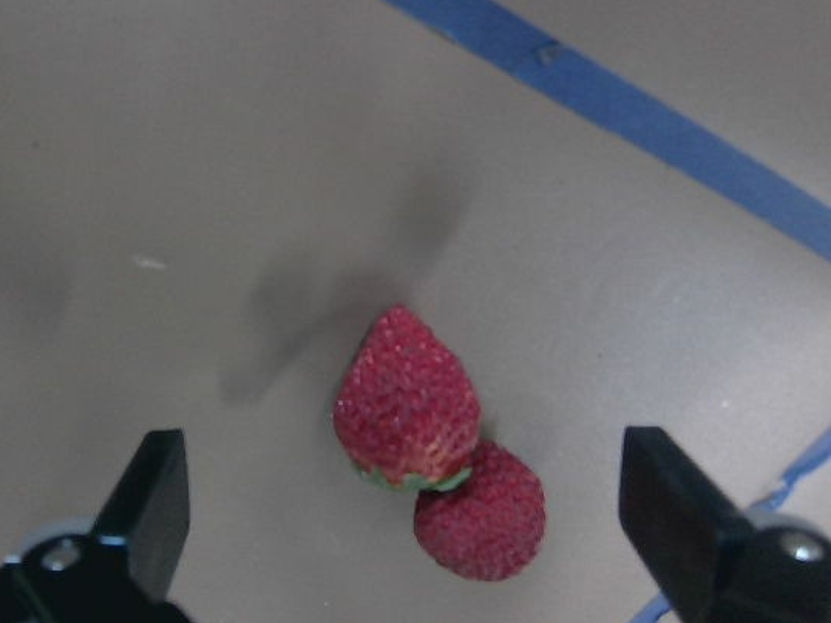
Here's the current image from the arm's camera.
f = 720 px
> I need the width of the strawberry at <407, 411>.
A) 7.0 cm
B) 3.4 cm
B) 3.4 cm
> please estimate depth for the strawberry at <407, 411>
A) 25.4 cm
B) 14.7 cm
B) 14.7 cm
